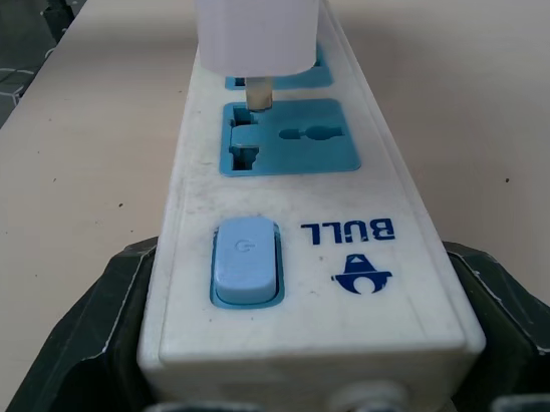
- sensor-to-point at (287, 298) distance (inches): 2.6
- the point at (189, 116) → the point at (287, 298) length (inches): 2.5
- Euclidean distance the point at (15, 144) to the point at (220, 361) (inches): 6.1
- camera proximity the point at (405, 217) vs the point at (15, 144): point at (405, 217)
- distance from camera to the point at (516, 292) (inches): 2.6
